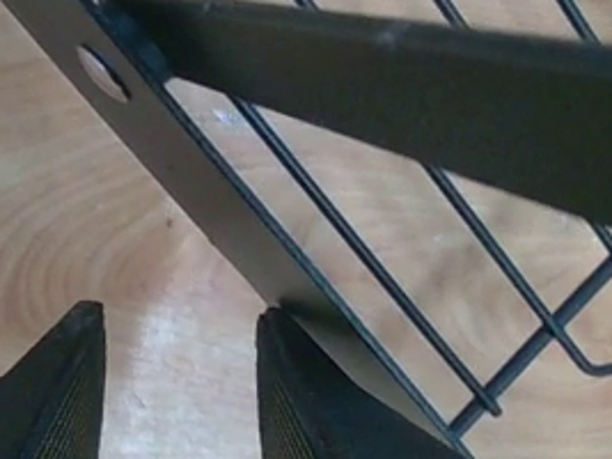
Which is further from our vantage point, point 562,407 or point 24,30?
point 562,407

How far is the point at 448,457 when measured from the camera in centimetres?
9.2

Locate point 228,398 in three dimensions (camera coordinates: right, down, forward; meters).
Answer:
(-0.015, 0.031, 0.183)

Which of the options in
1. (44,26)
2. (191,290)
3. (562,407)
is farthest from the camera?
(562,407)

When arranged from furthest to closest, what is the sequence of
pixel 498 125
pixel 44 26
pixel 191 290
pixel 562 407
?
pixel 562 407
pixel 191 290
pixel 44 26
pixel 498 125

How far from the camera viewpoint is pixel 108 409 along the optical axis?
6.84 inches

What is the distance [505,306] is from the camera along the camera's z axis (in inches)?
8.07

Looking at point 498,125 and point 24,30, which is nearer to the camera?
point 498,125

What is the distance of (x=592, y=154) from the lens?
0.065 m

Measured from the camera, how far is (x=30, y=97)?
0.516 feet

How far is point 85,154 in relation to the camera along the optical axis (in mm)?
163

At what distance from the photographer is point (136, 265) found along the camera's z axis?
171 millimetres

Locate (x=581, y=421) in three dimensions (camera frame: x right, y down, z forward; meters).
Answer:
(0.057, 0.040, 0.219)

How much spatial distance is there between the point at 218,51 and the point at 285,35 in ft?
0.048

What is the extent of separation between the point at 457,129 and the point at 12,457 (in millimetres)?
47

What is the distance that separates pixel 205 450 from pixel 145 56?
92 millimetres

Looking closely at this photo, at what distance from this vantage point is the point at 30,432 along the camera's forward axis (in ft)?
0.300

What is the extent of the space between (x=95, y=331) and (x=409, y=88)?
0.069 metres

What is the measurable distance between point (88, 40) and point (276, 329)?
4.5 centimetres

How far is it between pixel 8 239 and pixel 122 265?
0.067ft

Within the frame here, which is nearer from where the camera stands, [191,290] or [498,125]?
[498,125]

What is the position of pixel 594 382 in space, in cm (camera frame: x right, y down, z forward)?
(6.0, 3.2, 21.8)

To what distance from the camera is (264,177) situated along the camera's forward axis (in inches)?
7.00
